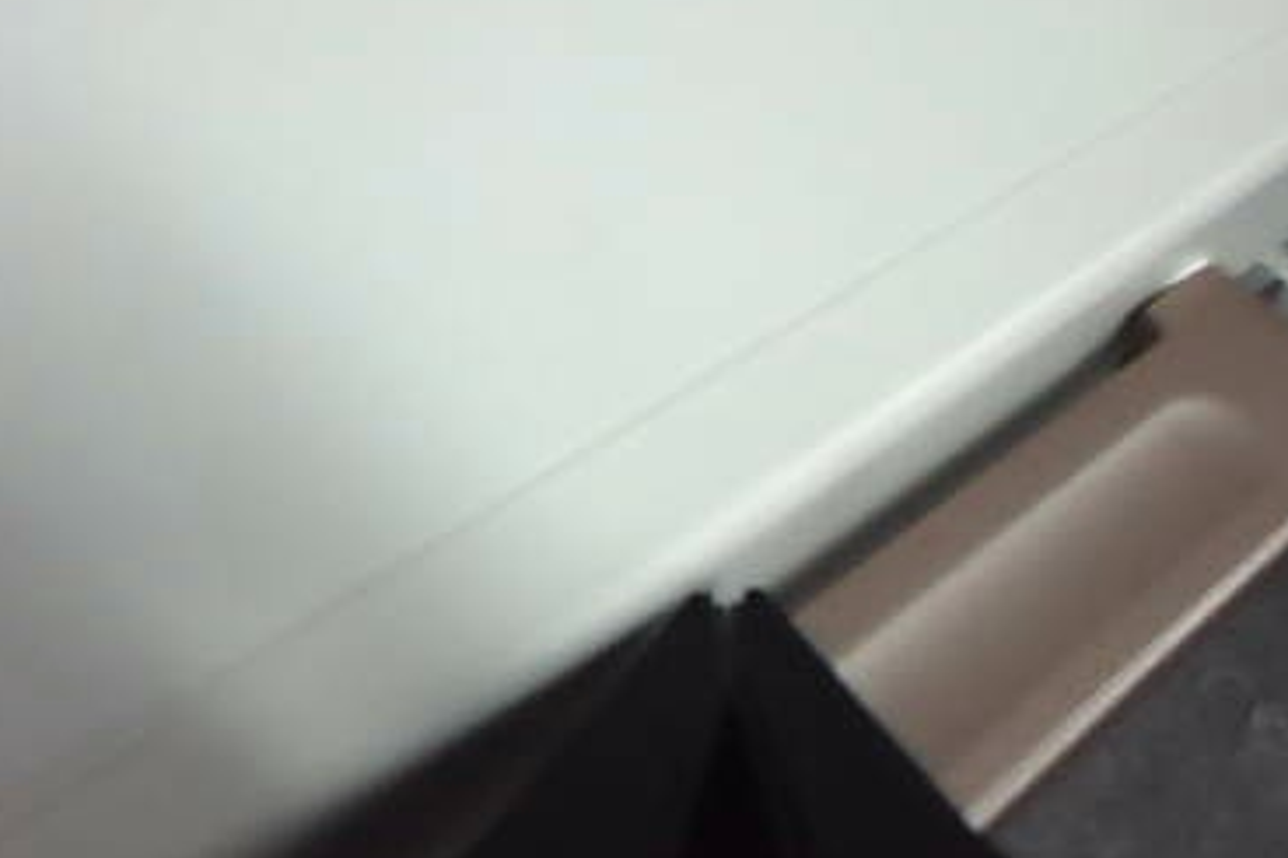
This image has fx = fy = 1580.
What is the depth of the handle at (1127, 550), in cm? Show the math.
Actual size ≈ 2.3 cm
Endpoints: (1029, 439), (1196, 628)
Size in the image = sqrt((1196 - 1029)^2 + (628 - 439)^2) = 252 px
Depth = focal length * actual size / size in the image = 1580 * 2.3 / 252 = 14.4 cm
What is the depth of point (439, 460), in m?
0.12
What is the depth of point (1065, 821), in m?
0.33
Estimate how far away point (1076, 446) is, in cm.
15.2
